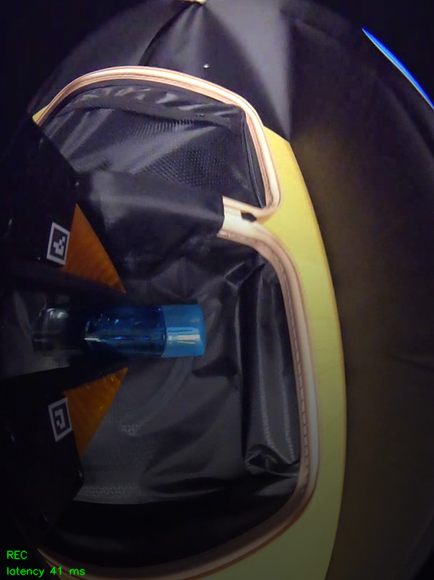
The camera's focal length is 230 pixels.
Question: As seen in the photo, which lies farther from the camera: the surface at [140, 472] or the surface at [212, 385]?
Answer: The surface at [212, 385].

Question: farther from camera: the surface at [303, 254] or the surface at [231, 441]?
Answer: The surface at [303, 254].

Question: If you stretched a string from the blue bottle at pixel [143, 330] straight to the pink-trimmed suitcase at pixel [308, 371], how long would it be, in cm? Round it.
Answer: 13 cm.

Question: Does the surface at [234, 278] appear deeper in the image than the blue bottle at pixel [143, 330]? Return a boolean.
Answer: True

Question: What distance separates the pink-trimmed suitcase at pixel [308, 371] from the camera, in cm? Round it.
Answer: 14 cm.

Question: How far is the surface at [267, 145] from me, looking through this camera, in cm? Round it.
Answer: 23 cm.

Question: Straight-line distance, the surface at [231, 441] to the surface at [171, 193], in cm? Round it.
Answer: 19 cm.

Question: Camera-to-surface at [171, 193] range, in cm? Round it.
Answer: 14 cm.

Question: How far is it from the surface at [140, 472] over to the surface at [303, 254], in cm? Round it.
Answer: 33 cm.

